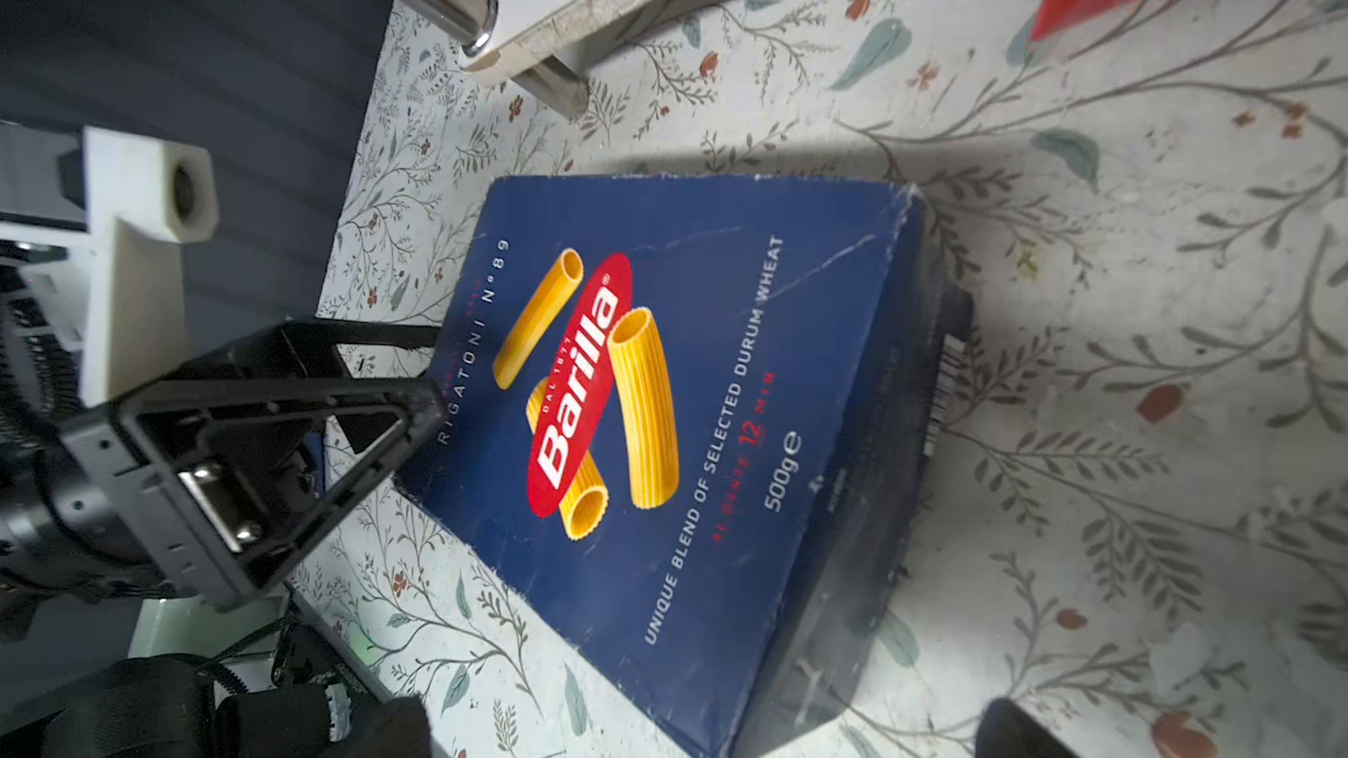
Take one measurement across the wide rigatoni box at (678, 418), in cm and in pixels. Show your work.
Real span ≈ 13.8 cm
Edge pixels: (602, 672), (751, 176)
Span in the image = √((751 − 602)² + (672 − 176)²) = 518 px
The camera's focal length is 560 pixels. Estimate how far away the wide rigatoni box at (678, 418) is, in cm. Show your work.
Distance from the camera = focal length × real span / span in the image = 560 × 13.8 / 518 = 14.9 cm
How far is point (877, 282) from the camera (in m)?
0.13
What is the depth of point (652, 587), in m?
0.15
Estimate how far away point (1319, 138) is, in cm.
14.0
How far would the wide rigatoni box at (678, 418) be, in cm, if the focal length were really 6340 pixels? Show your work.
Distance from the camera = focal length × real span / span in the image = 6340 × 13.8 / 518 = 168.9 cm
